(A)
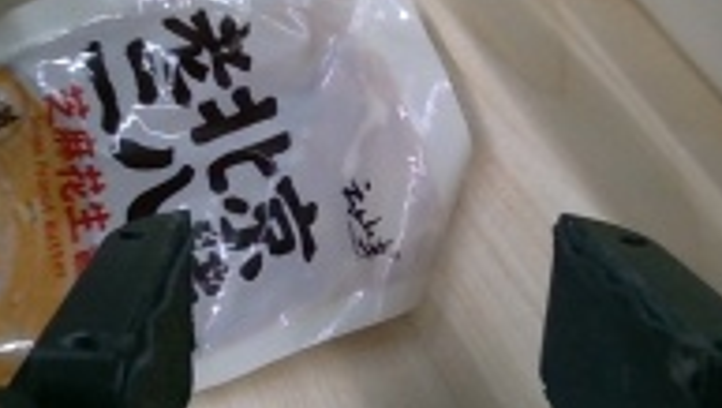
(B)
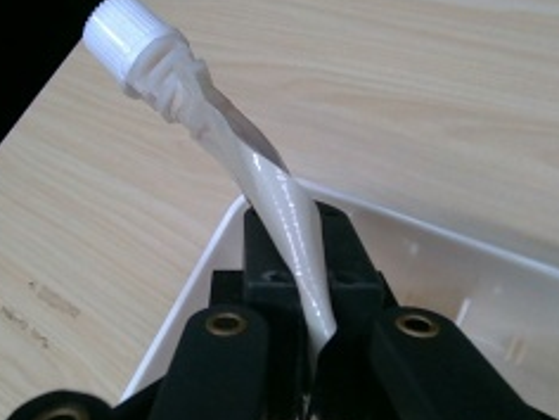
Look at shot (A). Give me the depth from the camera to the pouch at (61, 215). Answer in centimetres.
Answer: 15.2
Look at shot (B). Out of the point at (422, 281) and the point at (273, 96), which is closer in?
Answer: point at (422, 281)
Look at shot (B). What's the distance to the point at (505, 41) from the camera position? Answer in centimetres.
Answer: 32.0
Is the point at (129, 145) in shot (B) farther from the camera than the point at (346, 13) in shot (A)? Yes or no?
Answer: yes
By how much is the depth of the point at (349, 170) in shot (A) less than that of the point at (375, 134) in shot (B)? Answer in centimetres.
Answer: 16.1
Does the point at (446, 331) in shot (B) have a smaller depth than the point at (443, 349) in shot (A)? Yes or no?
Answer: yes
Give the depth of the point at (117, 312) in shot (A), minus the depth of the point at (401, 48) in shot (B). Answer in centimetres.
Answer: -26.4
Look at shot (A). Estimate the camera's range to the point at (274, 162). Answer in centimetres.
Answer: 15.8
